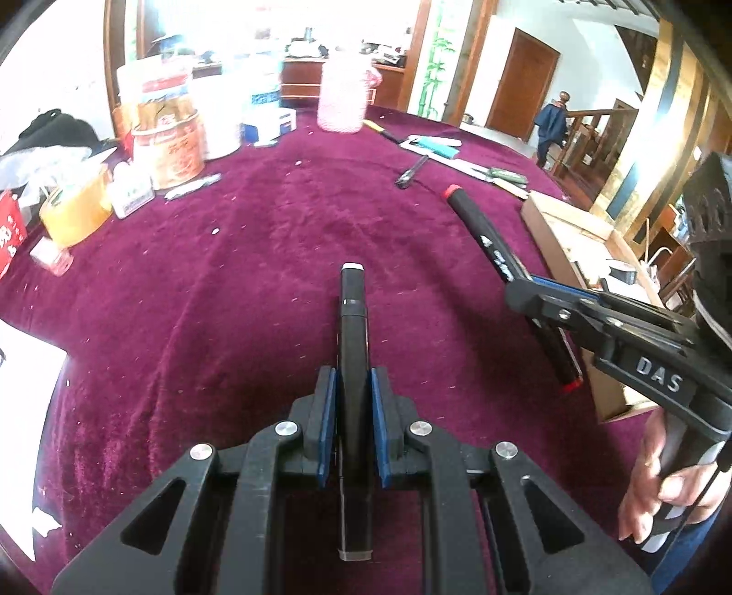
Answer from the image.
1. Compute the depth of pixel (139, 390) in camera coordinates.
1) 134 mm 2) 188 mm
1
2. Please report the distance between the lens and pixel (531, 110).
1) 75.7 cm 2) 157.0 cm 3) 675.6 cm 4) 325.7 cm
4
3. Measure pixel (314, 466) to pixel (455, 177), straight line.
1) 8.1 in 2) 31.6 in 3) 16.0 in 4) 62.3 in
3
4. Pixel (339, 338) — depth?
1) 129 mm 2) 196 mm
1
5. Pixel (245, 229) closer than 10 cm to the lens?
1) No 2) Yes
1
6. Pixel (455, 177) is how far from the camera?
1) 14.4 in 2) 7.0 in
1
